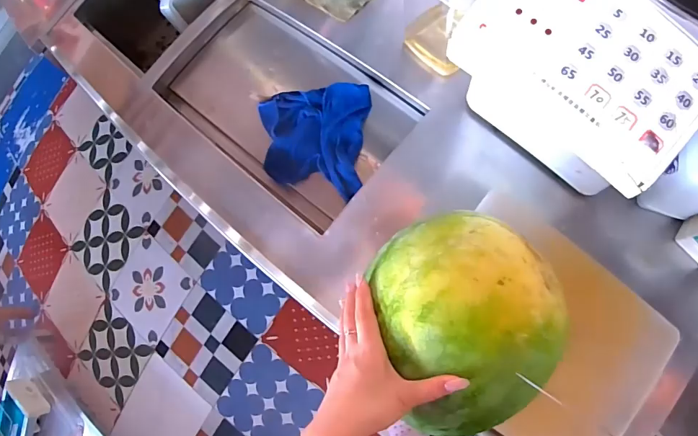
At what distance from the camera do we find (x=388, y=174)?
0.67m

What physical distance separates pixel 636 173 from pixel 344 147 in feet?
1.51

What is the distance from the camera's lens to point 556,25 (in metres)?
0.29

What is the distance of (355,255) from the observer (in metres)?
0.63

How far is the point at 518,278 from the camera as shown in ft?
1.24

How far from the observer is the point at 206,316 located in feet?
4.99

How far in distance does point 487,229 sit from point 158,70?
2.244ft

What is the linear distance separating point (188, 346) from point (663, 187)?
1.53 m

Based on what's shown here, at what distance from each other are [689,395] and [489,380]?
690 mm

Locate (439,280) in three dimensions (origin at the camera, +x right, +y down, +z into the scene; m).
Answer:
(0.079, 0.054, 0.376)

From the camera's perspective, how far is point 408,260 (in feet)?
1.32

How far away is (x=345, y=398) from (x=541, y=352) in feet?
0.63

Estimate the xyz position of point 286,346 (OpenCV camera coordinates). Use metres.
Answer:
(-0.219, 0.416, 1.430)

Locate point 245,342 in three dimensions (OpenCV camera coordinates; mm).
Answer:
(-377, 418, 1486)

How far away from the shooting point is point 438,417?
0.37 m

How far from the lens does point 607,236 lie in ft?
2.28

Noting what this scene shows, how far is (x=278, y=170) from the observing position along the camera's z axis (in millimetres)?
703

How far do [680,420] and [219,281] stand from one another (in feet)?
4.80
